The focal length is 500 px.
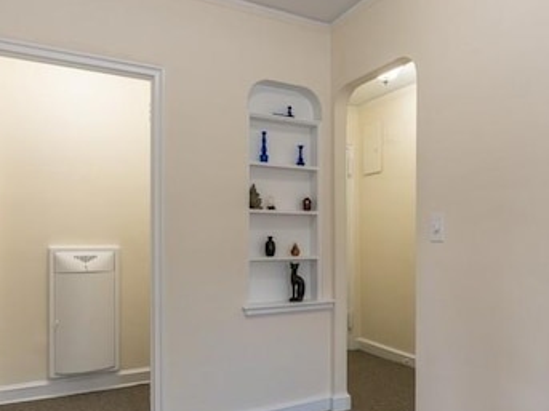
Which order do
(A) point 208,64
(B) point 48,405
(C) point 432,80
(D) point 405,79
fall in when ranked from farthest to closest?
(D) point 405,79
(B) point 48,405
(A) point 208,64
(C) point 432,80

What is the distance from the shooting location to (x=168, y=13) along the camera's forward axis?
3.00 metres

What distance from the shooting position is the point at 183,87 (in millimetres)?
2985

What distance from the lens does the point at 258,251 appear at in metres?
3.30

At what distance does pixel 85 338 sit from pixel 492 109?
127 inches

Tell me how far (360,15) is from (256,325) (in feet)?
6.64

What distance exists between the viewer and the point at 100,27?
284 centimetres

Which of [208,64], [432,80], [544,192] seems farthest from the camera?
[208,64]

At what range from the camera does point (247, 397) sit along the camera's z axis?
3058 mm

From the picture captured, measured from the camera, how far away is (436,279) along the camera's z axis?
242 cm

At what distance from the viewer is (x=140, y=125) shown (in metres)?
4.27

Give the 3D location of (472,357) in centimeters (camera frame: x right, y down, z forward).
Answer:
(93, 71, 217)

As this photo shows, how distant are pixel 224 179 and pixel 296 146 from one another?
0.65 meters

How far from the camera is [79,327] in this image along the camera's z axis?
385 cm

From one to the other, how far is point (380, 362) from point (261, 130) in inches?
99.7

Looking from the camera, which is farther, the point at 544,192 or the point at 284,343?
the point at 284,343

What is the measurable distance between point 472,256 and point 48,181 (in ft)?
10.3

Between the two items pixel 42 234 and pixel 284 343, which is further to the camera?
pixel 42 234

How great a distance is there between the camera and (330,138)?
335 cm

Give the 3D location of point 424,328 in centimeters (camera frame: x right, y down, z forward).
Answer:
(79, 65, 250)

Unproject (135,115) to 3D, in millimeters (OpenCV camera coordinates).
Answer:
(-1082, -705, 4253)

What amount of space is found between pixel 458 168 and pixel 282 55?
58.8 inches
